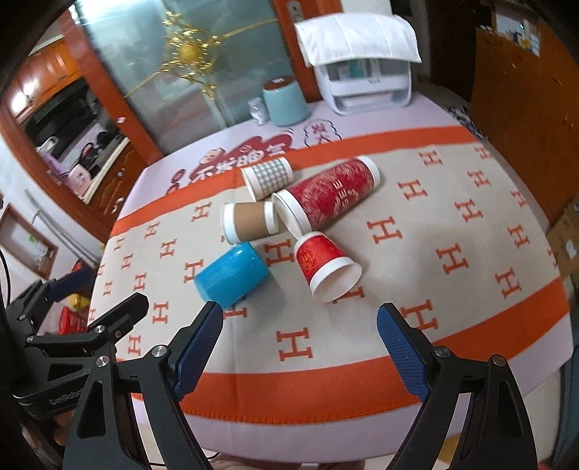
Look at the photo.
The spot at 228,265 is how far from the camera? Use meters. Approx. 0.318 m
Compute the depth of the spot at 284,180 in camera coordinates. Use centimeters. Approx. 42.9 cm
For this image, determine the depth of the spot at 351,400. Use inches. Approx. 9.4 in
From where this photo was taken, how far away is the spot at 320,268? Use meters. Approx. 0.275 m
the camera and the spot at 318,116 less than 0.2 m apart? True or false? False
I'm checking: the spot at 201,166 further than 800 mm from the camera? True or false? False
